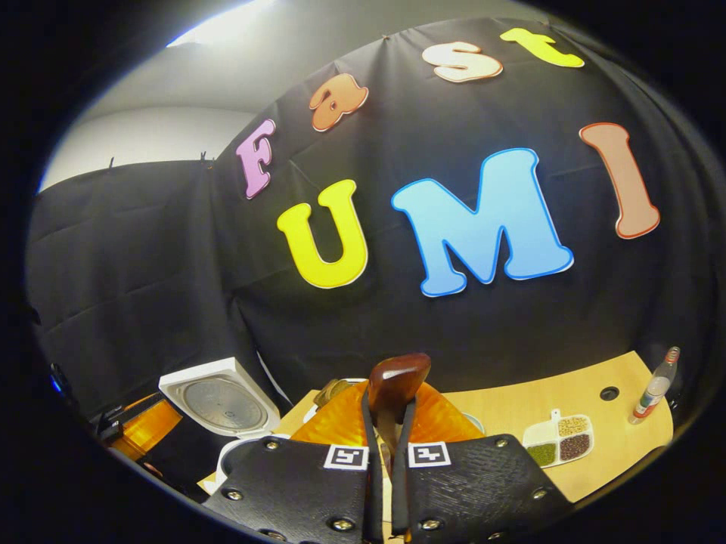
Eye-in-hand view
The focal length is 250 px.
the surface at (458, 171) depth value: 441 mm
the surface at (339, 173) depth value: 592 mm
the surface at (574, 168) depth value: 300 mm
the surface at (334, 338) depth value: 719 mm
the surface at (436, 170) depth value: 465 mm
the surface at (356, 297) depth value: 644 mm
